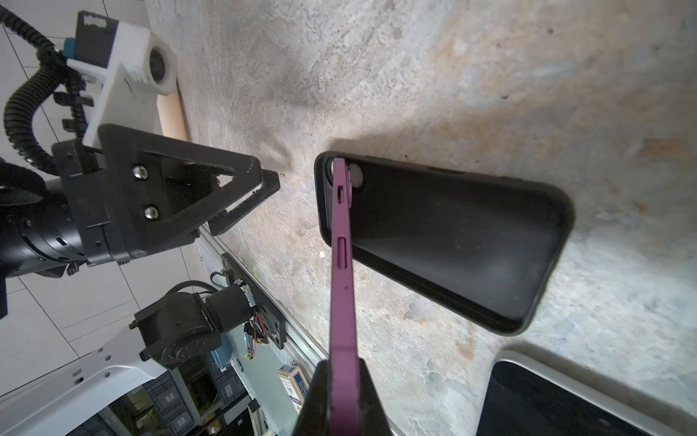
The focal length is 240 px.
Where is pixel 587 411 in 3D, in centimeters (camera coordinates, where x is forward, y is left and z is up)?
(10.7, -11.1, -7.2)

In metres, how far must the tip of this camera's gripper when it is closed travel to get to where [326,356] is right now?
0.225

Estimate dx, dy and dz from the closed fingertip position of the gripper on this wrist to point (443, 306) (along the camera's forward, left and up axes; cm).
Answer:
(6.3, -7.1, 0.7)

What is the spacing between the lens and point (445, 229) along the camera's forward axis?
134mm

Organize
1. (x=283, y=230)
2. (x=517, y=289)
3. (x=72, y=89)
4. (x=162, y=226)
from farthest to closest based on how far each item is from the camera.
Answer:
(x=283, y=230) > (x=72, y=89) > (x=162, y=226) > (x=517, y=289)

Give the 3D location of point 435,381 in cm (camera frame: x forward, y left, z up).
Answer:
(18.2, -7.5, -10.2)

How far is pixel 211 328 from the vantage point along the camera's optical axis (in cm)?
35.8

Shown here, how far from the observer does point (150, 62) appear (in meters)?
0.166

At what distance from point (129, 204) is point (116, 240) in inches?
0.80

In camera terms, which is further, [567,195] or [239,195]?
[239,195]

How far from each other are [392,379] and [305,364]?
0.174 m

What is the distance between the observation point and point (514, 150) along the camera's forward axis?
0.106m

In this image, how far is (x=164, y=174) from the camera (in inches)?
6.34

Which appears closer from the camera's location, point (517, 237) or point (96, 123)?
point (517, 237)

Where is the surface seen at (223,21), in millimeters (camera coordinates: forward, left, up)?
(235, 108, 193)

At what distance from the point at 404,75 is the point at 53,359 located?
84.0 cm

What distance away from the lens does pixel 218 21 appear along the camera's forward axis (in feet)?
0.788

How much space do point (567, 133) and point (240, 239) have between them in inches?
15.36

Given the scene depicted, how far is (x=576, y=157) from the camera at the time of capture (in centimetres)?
9.3

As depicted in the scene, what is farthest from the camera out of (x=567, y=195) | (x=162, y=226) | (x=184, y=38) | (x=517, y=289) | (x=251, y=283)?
(x=251, y=283)

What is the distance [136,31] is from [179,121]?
27.5 cm

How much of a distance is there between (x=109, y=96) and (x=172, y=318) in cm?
27.5

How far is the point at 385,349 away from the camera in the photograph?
0.214 metres

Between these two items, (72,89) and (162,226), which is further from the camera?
(72,89)

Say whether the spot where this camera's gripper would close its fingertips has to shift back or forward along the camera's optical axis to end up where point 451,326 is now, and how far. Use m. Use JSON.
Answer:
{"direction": "forward", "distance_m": 0.063}

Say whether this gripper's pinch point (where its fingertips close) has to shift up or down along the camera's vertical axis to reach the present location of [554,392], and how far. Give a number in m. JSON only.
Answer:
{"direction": "down", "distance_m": 0.019}

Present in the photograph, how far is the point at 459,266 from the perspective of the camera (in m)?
0.135
